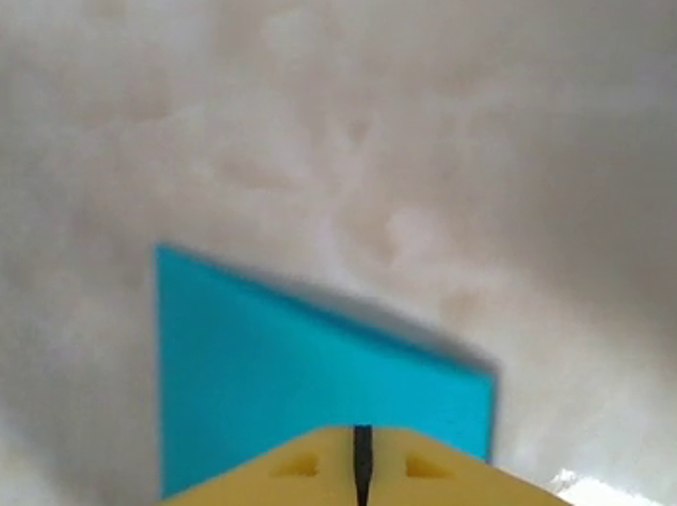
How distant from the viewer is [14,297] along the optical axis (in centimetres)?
25.4

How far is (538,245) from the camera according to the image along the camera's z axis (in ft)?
0.376

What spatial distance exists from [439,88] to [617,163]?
32 mm

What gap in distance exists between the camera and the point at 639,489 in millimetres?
112

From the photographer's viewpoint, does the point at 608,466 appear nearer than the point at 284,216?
Yes

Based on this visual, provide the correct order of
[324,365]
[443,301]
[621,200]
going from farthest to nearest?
[324,365], [443,301], [621,200]

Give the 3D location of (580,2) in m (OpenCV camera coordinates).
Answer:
(0.033, -0.034, 0.101)

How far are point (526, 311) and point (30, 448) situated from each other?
208mm

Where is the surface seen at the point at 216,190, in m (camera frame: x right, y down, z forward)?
(-0.027, -0.014, 0.167)

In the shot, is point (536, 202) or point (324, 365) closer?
point (536, 202)

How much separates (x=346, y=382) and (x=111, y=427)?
0.103m

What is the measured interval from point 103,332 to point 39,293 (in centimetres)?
3.8

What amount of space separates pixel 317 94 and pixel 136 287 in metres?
0.085

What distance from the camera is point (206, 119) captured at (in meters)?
0.164

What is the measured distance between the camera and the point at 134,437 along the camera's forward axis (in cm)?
21.4

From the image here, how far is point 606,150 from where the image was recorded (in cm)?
10.4

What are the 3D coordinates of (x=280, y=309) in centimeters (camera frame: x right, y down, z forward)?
(-1.2, 1.1, 15.6)

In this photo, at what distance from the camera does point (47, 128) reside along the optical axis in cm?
21.6

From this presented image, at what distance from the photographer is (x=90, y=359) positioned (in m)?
0.224

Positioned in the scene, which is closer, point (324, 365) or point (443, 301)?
point (443, 301)

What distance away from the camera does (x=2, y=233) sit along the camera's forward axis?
25.1 cm

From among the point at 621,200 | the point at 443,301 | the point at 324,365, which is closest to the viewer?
the point at 621,200

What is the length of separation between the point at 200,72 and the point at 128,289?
0.066 meters
